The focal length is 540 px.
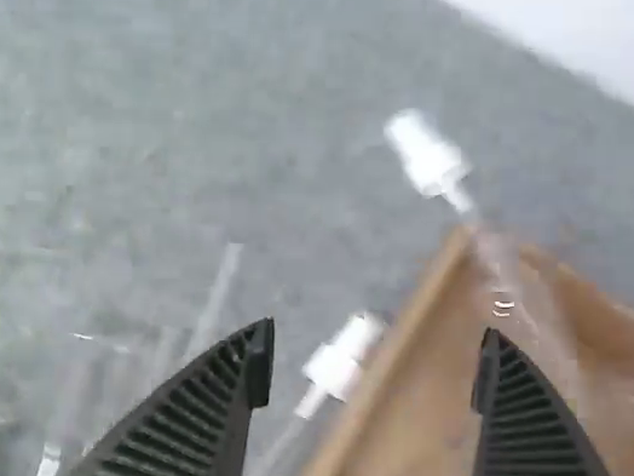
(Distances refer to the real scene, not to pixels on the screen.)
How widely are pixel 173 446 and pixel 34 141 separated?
26.8 centimetres

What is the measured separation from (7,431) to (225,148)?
0.174 metres

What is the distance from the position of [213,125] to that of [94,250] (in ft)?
0.309

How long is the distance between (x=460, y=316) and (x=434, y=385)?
39mm

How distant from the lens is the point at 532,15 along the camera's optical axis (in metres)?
0.337

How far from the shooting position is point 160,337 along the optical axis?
0.887ft

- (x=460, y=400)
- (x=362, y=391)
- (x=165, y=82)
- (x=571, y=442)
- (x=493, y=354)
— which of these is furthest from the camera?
(x=165, y=82)

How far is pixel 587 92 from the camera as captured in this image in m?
0.348

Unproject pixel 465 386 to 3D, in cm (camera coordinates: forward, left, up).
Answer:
(27.3, -7.5, -7.5)

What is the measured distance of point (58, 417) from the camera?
254 millimetres

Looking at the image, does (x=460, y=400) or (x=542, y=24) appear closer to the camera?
(x=460, y=400)

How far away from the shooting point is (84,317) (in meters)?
0.271

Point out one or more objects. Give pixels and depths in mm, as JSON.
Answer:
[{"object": "cardboard box", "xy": [447, 437], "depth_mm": 264}]

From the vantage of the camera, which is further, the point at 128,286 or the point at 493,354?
the point at 128,286

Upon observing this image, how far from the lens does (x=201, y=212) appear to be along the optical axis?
0.295 m

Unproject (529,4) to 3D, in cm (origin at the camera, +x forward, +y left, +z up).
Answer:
(33.2, -13.0, 14.3)

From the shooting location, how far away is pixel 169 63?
0.327 metres

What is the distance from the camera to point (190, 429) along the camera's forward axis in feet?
0.286
